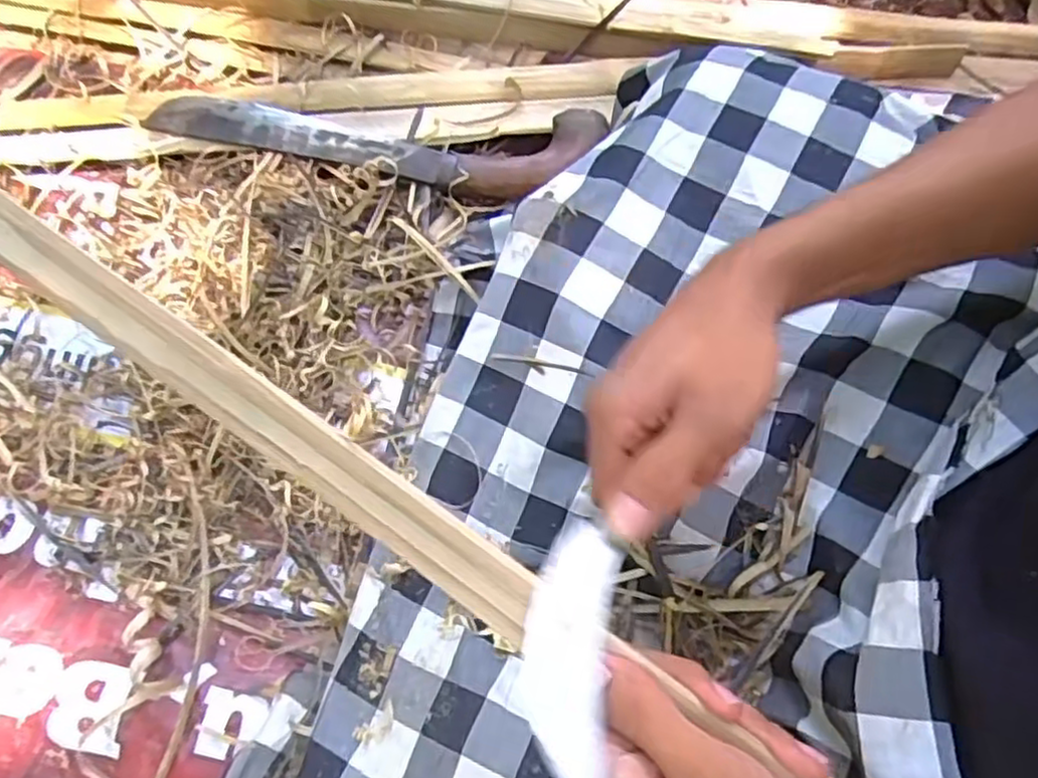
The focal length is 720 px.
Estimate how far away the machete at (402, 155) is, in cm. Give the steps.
Opposite edges: (143, 124), (598, 141)
Actual size ≈ 37.3 cm
Apparent size = √((598 - 143)² + (141 - 124)²) = 455 px
Distance from the camera = focal length · actual size / apparent size = 720 · 37.3 / 455 = 59.0 cm
